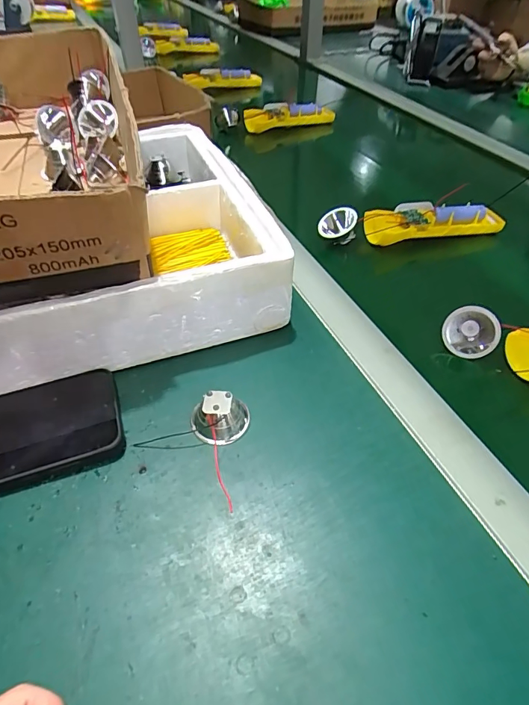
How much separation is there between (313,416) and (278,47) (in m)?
1.214

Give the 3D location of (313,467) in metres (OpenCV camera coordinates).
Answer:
(0.034, 0.080, 0.303)

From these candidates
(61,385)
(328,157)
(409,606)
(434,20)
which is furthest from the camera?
(328,157)

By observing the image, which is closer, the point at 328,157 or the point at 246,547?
the point at 246,547

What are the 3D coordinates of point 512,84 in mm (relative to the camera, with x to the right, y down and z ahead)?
(505, -548, 889)

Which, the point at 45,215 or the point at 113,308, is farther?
the point at 113,308

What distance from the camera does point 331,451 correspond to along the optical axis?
1.020 ft

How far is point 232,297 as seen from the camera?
0.349 meters

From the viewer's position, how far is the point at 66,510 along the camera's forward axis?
11.19 inches

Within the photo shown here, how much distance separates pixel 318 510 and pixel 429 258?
360 mm

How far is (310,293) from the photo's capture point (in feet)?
1.392

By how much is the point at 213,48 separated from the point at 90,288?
3.321ft

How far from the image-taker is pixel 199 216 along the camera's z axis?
1.455 feet

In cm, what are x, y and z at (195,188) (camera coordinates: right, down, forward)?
(-6.9, -16.4, 43.6)

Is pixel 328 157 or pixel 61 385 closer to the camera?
pixel 61 385

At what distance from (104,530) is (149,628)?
6.5cm

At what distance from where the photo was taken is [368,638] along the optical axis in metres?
0.233

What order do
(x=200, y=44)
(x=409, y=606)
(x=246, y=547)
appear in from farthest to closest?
(x=200, y=44) → (x=246, y=547) → (x=409, y=606)

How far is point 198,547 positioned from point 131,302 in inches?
6.83

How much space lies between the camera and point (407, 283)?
0.551 meters

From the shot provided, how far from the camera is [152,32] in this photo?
1.143 m

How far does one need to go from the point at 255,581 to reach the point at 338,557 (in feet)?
0.168

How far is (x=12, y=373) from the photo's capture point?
326 mm
